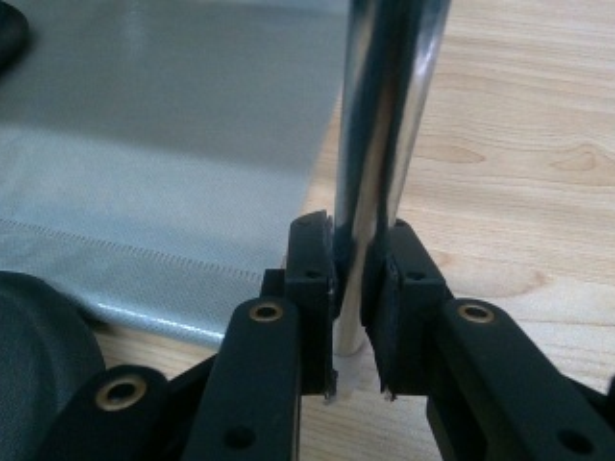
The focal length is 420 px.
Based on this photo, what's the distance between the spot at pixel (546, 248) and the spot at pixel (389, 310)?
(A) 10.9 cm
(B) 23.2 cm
A
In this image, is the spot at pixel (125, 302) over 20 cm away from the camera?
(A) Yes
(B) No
B
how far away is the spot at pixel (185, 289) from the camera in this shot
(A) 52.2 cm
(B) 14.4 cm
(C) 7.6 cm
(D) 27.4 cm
B
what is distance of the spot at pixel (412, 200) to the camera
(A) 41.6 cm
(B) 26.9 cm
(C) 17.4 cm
C
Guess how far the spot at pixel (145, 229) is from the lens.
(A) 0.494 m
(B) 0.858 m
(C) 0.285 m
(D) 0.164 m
D
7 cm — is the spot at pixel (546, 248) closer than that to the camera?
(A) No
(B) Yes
A
